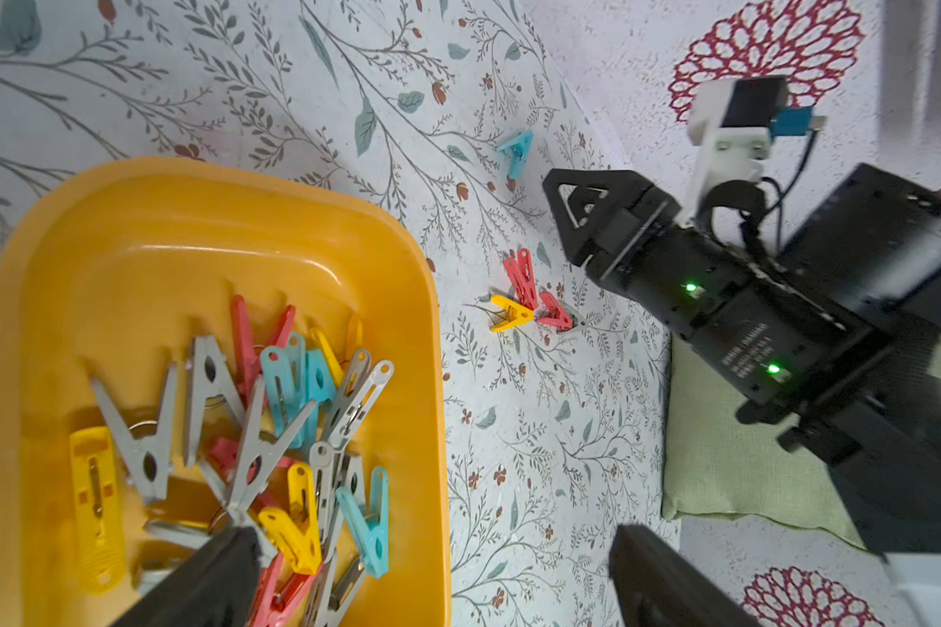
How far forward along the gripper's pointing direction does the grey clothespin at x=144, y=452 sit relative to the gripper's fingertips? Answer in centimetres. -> 6.2 centimetres
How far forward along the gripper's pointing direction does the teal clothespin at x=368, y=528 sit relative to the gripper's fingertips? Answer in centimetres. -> 8.9 centimetres
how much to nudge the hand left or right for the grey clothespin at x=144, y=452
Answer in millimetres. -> left 125 millimetres
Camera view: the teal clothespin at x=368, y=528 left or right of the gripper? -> left
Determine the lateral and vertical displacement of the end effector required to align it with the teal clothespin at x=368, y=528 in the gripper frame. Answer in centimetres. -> left 4.3 centimetres; down 11.1 centimetres
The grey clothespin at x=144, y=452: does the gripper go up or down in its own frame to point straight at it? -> down
